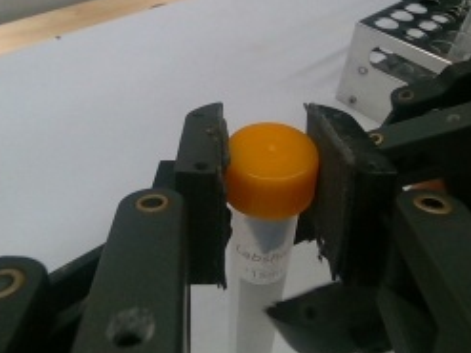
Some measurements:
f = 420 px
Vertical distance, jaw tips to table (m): 0.139
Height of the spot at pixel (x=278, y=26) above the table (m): 0.000
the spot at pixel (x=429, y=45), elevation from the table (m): 0.073
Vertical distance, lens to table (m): 0.213
